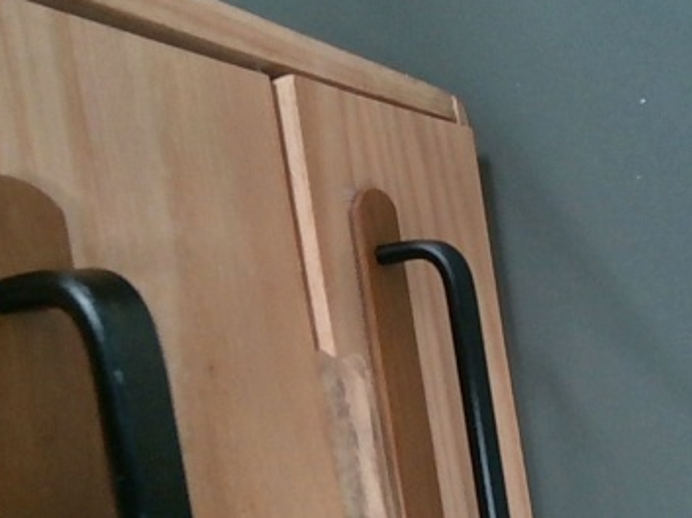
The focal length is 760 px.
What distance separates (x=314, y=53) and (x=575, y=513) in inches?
10.52

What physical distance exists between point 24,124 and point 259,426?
9.7 centimetres

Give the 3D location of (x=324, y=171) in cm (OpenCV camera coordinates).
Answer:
(-0.7, -2.8, 25.3)

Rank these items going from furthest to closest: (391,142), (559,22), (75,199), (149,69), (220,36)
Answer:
(559,22) > (391,142) > (220,36) > (149,69) > (75,199)

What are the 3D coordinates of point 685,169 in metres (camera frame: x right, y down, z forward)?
(0.158, -0.042, 0.347)

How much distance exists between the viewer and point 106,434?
13.1 cm

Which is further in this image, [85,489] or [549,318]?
[549,318]

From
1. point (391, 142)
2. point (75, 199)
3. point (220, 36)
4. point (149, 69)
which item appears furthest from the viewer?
point (391, 142)

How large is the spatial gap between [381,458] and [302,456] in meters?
0.046

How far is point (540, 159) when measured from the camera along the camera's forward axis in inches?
15.11

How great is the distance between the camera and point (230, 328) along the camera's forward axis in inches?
8.10

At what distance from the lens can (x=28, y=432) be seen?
5.85 inches

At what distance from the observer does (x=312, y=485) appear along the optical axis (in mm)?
226

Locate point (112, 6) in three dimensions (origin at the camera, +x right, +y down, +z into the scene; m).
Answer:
(-0.055, -0.059, 0.188)

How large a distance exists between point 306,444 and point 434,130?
0.167m

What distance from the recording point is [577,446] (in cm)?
37.8

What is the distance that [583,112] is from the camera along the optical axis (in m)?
0.371

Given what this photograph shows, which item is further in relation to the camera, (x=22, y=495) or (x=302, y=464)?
(x=302, y=464)

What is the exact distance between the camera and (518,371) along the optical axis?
15.53 inches

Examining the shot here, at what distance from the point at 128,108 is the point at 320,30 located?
283mm

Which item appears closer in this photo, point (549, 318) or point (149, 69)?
point (149, 69)

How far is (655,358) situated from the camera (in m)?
0.356

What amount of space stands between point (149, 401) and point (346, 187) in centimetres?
14.3
